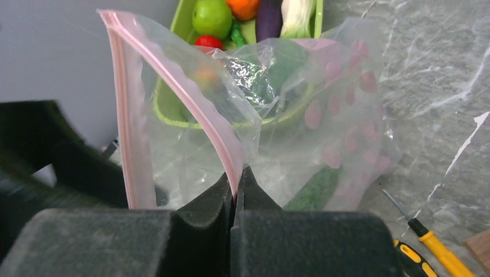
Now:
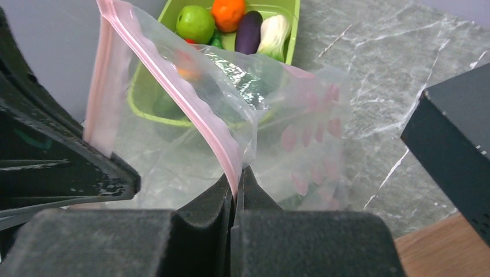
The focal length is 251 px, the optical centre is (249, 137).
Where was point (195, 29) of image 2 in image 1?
[212, 22]
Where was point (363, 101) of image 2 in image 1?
[412, 73]
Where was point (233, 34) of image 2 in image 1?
[253, 21]
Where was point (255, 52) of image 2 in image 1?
[278, 36]
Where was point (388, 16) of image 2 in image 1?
out of view
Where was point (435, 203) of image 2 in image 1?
out of view
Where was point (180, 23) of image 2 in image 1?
[196, 20]
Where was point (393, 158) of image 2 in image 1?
[459, 136]
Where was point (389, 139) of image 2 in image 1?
[451, 115]
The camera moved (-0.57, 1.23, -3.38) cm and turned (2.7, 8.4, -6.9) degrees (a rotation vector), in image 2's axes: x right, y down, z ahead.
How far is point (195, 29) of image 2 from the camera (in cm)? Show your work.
Match in image 1: (212, 22)
Lens distortion: small
Without the rotation = (212, 22) rotated by (-2.7, -8.4, 6.9) degrees = (188, 27)
Parallax in x = 188 - 195 = -7 px, too small to triangulate
Depth ≈ 49.8 cm
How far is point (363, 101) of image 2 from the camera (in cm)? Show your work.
Match in image 1: (412, 73)
Lens distortion: small
Without the rotation = (412, 73) rotated by (-2.7, -8.4, 6.9) degrees = (368, 106)
Parallax in x = 368 - 363 = 5 px, too small to triangulate
Depth ≈ 43.8 cm
